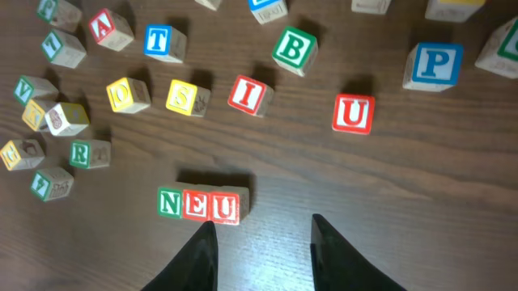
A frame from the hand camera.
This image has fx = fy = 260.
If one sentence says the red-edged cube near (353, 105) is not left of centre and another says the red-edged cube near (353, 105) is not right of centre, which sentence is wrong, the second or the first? the second
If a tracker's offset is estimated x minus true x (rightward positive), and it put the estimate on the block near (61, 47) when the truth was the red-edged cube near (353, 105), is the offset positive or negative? negative
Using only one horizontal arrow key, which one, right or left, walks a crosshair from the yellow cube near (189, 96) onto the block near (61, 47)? left
